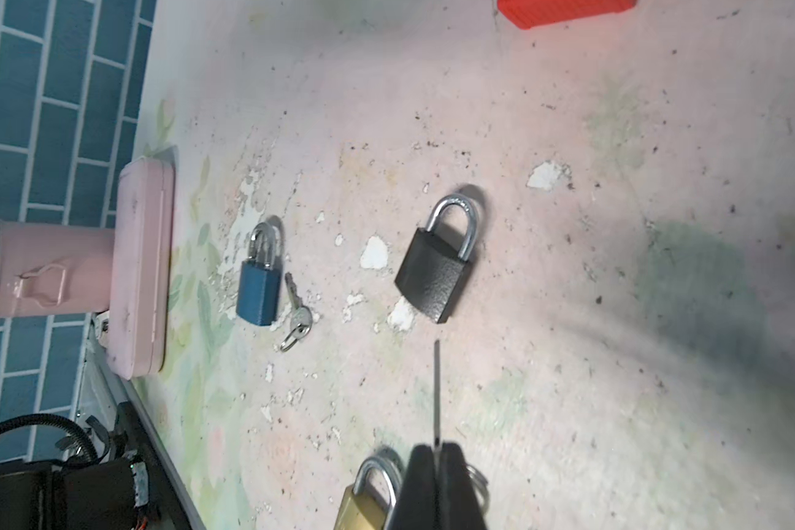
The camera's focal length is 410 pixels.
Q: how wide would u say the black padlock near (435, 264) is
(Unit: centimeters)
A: About 3.0 centimeters across.
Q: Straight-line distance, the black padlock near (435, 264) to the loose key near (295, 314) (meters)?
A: approx 0.125 meters
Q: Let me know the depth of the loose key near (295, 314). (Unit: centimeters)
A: It's about 26.0 centimeters away.
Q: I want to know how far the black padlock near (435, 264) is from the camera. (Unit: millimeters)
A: About 179 millimeters from the camera.
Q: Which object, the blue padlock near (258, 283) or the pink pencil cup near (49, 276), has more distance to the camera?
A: The pink pencil cup is deeper.
